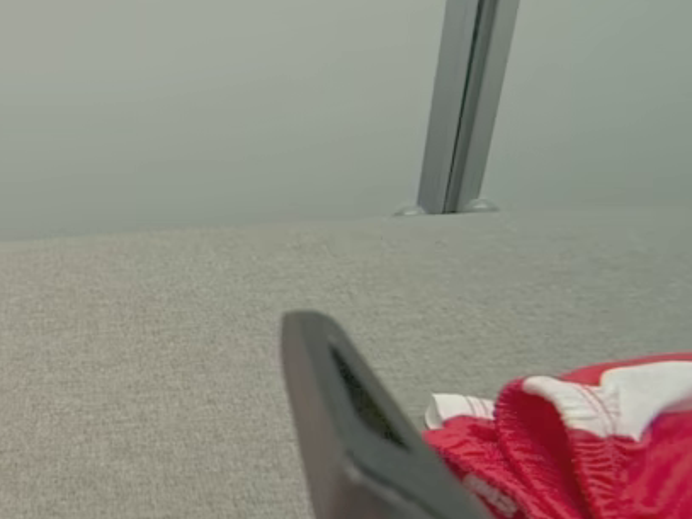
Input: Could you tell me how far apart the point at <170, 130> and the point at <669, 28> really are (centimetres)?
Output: About 46.7 centimetres, straight-line.
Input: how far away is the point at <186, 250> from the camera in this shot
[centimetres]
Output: I'd estimate 46.5 centimetres.
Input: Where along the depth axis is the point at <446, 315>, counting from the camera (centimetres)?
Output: Approximately 41.0 centimetres.
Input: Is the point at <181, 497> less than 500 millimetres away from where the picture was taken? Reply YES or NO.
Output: YES
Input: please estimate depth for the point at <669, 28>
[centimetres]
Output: The point at <669, 28> sits about 85.3 centimetres away.
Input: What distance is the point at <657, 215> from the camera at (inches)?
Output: That's 21.8 inches.
